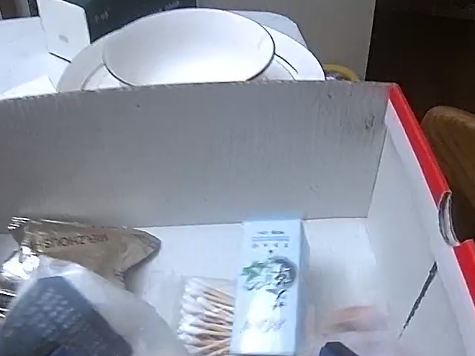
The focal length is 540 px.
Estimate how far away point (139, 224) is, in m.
0.356
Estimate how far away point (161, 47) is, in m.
0.381
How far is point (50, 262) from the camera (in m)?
0.216
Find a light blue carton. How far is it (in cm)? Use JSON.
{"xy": [268, 286], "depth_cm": 25.0}
